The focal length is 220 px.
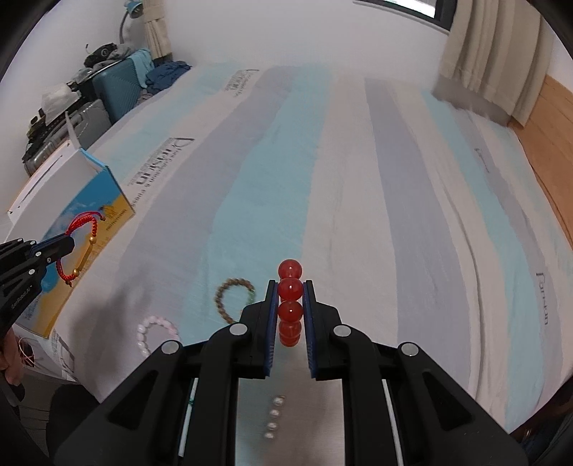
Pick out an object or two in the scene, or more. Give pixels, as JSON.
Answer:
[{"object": "red bead bracelet", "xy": [290, 269]}, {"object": "pink-white bead bracelet", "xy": [154, 332]}, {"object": "cord bracelet", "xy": [82, 237]}]

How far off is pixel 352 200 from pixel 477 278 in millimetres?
288

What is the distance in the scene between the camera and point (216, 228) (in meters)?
0.34

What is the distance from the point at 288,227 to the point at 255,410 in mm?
267

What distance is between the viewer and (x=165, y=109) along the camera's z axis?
651 mm

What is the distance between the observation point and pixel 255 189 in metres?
0.40

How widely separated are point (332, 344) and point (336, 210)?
31.9 cm

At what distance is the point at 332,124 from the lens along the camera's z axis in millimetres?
572

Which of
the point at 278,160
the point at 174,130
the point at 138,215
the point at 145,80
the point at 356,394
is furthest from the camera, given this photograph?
the point at 145,80

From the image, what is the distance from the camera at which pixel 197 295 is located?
27.1 centimetres

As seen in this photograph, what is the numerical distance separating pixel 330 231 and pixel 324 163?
18.6 cm

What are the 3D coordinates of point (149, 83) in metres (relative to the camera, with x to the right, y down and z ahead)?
(-0.740, -0.775, 0.759)

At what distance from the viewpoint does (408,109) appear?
686 millimetres

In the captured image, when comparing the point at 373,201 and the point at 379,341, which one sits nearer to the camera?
the point at 379,341

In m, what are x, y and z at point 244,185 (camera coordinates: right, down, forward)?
(-0.090, -0.090, 0.402)

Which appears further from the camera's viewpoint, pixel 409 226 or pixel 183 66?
pixel 183 66

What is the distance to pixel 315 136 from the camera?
524 millimetres

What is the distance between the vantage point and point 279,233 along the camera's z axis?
0.34 meters
